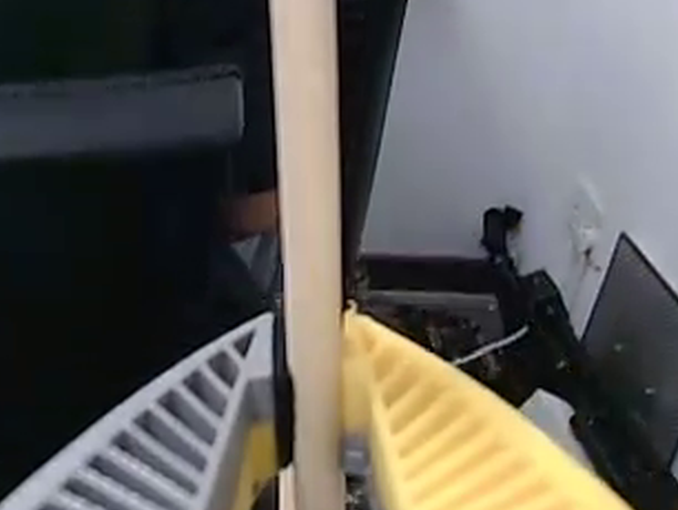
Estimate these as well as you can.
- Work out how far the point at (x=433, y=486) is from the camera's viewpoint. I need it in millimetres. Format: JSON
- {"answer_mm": 98}
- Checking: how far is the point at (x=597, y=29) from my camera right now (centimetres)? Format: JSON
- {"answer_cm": 124.0}
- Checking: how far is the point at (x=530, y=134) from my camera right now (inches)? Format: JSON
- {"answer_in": 57.9}
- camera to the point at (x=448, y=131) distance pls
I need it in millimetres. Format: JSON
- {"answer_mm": 1535}
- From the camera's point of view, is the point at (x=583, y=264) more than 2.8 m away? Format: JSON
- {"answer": false}
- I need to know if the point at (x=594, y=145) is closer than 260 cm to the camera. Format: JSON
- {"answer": true}
